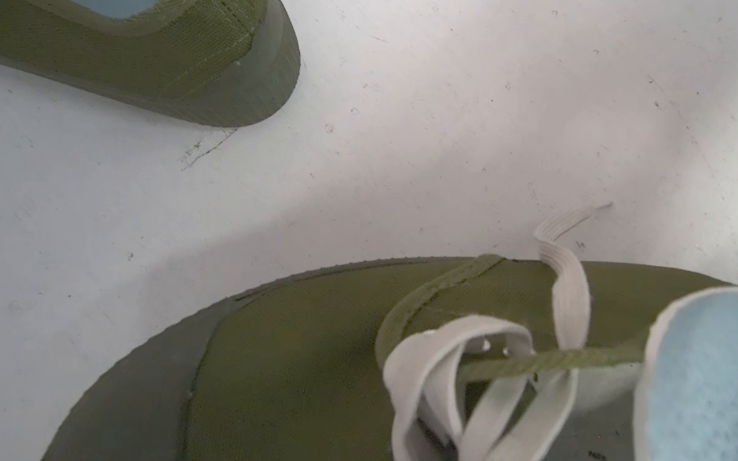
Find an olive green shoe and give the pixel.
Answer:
(275,426)

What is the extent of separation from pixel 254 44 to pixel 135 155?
89 millimetres

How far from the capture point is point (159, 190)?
21.6 centimetres

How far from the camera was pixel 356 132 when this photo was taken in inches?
8.49

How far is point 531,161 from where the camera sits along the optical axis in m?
0.21

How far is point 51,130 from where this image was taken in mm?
222

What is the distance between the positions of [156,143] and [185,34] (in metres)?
0.08

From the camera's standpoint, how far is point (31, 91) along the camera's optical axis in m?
0.22

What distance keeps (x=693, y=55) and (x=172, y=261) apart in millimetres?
302

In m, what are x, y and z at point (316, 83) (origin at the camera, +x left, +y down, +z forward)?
(0.025, -0.072, 0.220)

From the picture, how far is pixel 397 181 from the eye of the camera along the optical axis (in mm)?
212

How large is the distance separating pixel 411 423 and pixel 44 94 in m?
0.23

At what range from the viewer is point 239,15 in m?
0.16

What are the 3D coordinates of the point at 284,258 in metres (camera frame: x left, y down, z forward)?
(0.038, 0.012, 0.209)

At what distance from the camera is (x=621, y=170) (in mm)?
208
